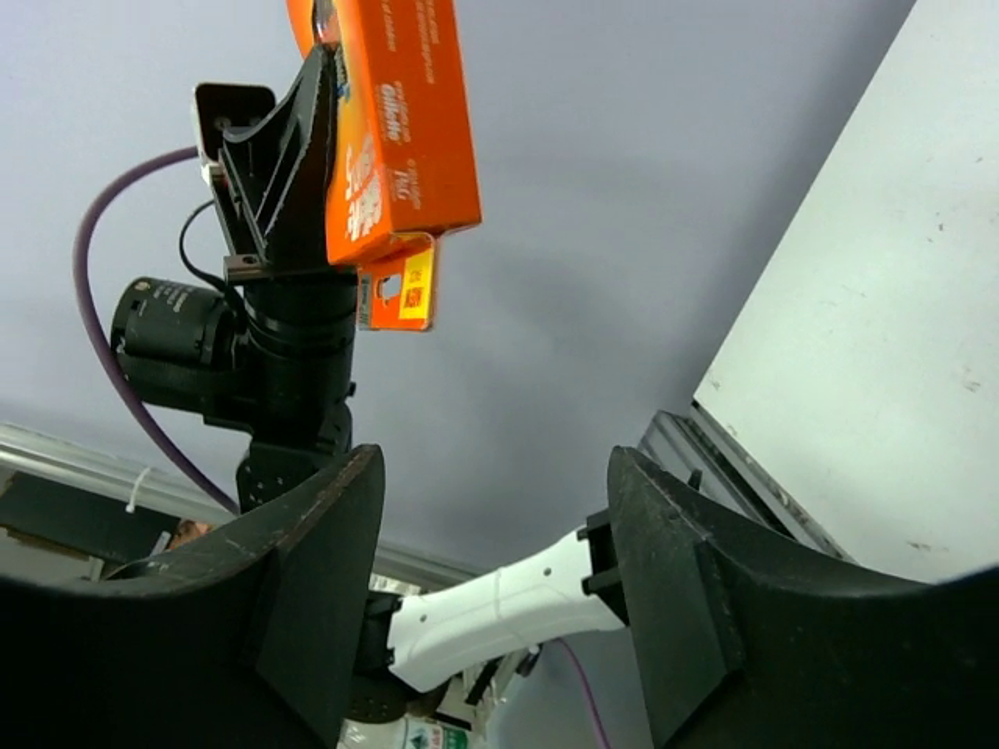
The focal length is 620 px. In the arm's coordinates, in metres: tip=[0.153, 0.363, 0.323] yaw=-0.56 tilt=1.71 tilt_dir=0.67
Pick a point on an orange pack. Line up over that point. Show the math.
Orange pack: pixel (403, 186)
Going straight down, the gripper lands: right of the picture
Error right in the picture ≈ 0.044 m (measured in the arm's xy plane; from this camera angle, the point appears left of the landing spot)
Error up in the picture ≈ 0.029 m
Picture right, in the arm's axes = (cos(yaw), sin(yaw)) = (cos(-0.56), sin(-0.56)) = (0.847, -0.531)
Picture up, in the arm's axes = (-sin(yaw), cos(yaw)) = (0.531, 0.847)
Move = error right · picture right + error up · picture up = 0.044 · (0.847, -0.531) + 0.029 · (0.531, 0.847) = (0.053, 0.001) m
Goal = tip + move = (0.153, 0.363) + (0.053, 0.001) = (0.206, 0.364) m
Distance to move = √(0.053² + 0.001²) = 0.053 m
Lined up before the move (within 0.02 m)? 0.053 ≥ 0.02, so no
